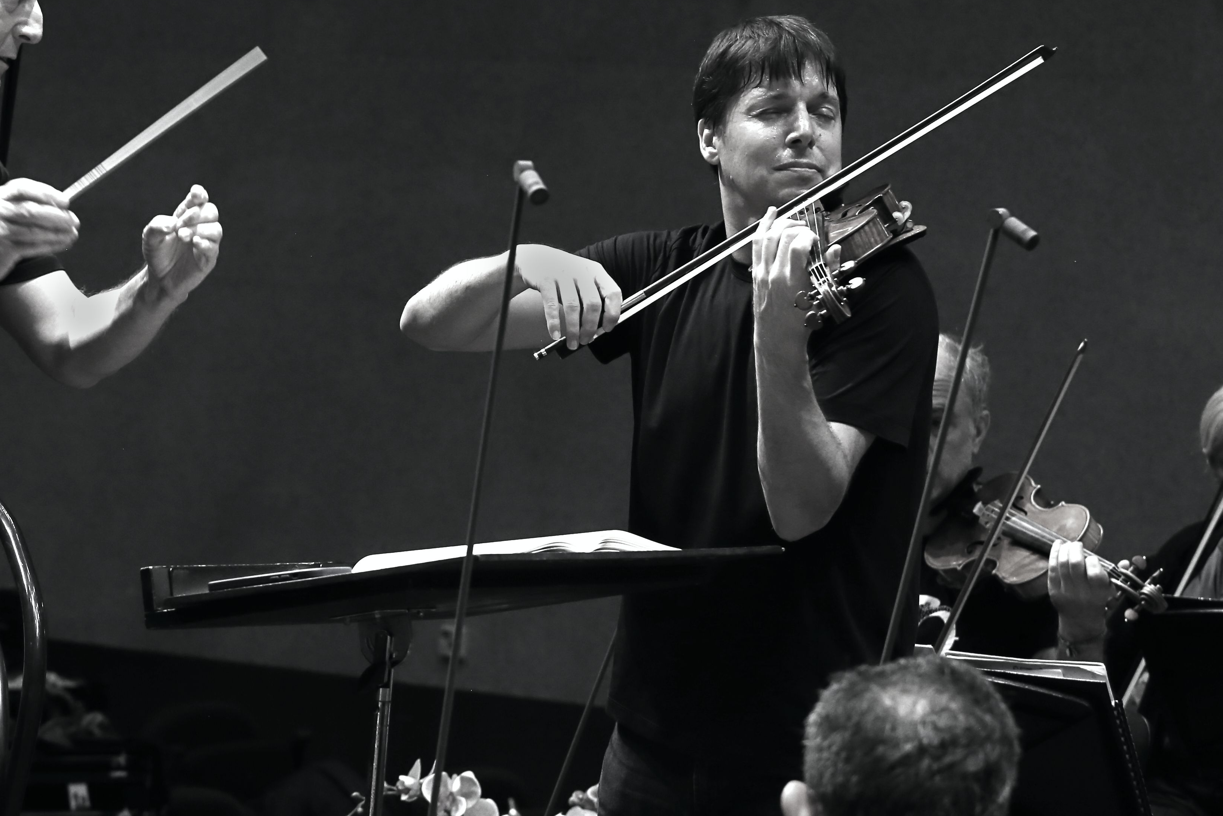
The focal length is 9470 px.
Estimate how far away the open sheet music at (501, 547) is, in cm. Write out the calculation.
Opposite edges: (352, 569), (680, 549)
Actual span ~ 34.7 cm
Apparent span = sqrt((680 - 352)**2 + (569 - 549)**2) = 329 px
Distance = focal length * actual span / apparent span = 9470 * 34.7 / 329 = 998.8 cm
